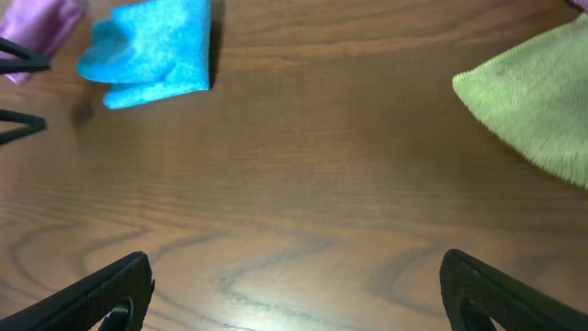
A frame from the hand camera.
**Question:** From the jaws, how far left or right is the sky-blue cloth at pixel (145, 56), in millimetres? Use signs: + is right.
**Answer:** -164

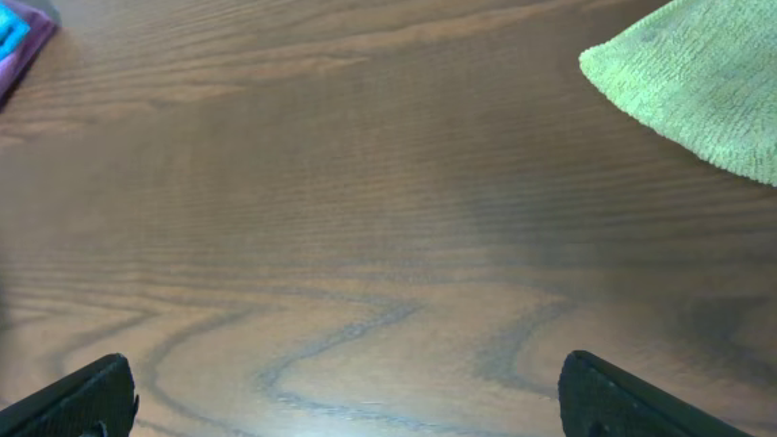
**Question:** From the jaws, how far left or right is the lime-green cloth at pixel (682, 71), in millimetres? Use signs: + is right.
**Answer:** 173

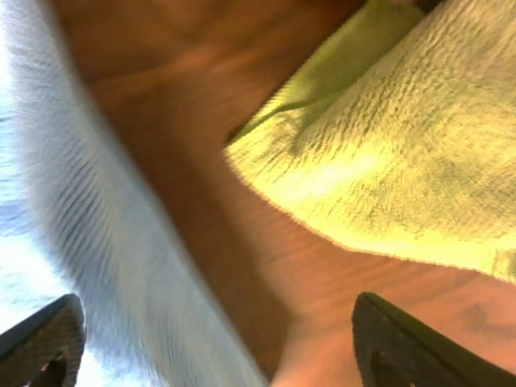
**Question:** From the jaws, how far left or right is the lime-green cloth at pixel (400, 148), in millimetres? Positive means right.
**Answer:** 84

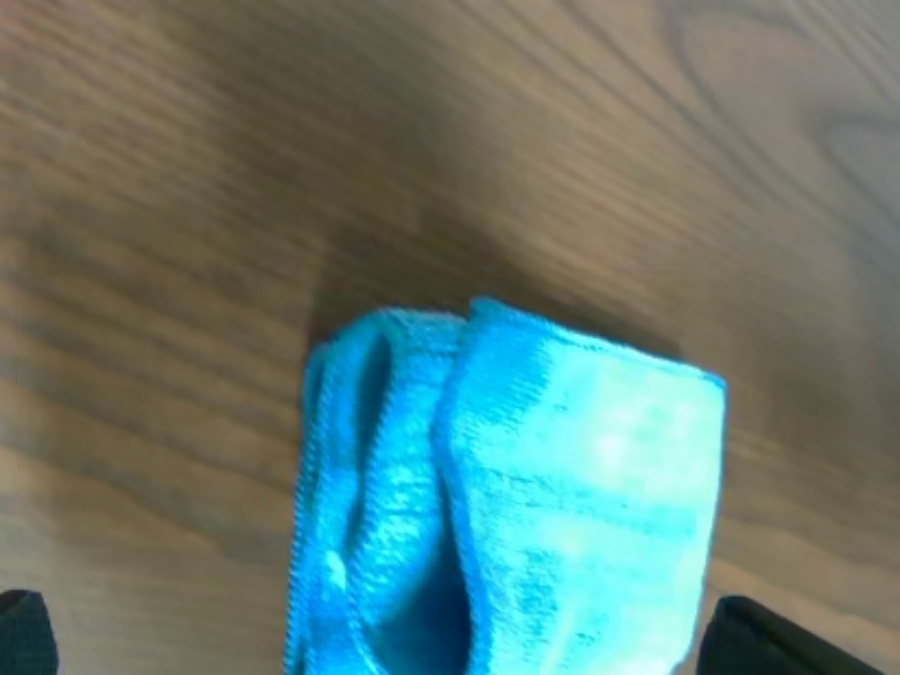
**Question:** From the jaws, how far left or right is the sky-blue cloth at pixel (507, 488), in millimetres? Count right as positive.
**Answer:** 39

